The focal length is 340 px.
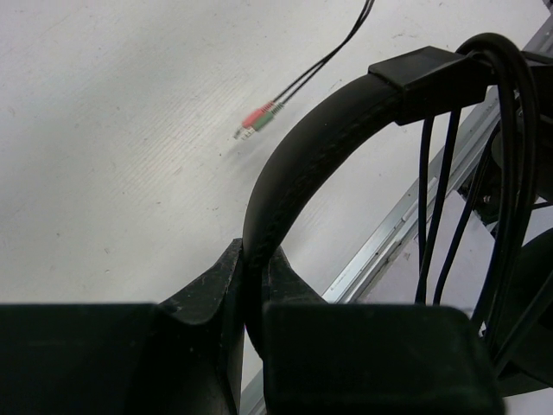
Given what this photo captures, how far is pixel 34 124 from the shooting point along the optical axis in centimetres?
31.1

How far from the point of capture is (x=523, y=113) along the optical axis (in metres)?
0.09

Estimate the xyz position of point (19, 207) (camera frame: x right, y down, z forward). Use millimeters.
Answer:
(-229, -3, 307)

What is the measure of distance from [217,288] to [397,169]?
1.229 ft

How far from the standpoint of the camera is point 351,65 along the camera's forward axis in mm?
400

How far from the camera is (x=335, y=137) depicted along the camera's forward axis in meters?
0.09

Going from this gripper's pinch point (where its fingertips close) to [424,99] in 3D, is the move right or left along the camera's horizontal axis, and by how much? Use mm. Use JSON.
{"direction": "right", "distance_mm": 47}

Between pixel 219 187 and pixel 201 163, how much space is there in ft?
0.10

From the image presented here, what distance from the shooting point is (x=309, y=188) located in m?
0.10

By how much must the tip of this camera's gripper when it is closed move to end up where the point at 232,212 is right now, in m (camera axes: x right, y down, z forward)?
(-0.034, -0.015, 0.211)

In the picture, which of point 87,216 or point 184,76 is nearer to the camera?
point 87,216

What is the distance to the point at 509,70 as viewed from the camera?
93mm

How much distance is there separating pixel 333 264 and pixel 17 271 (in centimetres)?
31.5

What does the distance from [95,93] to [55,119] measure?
4.4 cm

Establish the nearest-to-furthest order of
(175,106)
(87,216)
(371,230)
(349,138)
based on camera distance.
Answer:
1. (349,138)
2. (87,216)
3. (175,106)
4. (371,230)

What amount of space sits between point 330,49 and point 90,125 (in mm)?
274

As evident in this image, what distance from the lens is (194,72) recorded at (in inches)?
13.81

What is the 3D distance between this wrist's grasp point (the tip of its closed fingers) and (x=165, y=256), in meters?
0.22

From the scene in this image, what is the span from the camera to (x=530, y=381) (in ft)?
0.50

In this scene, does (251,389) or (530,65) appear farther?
(251,389)

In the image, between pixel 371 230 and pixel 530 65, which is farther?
pixel 371 230

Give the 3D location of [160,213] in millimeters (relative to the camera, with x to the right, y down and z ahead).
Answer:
(-110, 3, 340)

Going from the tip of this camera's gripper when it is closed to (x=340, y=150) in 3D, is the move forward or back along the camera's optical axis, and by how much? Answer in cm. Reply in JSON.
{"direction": "back", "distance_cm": 5.5}

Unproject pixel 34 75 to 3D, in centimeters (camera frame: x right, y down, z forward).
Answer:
(-21.9, -12.5, 31.1)

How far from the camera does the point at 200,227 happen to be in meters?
0.35

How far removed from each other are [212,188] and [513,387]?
284 mm

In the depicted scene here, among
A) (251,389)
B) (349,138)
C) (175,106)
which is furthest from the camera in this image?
(251,389)
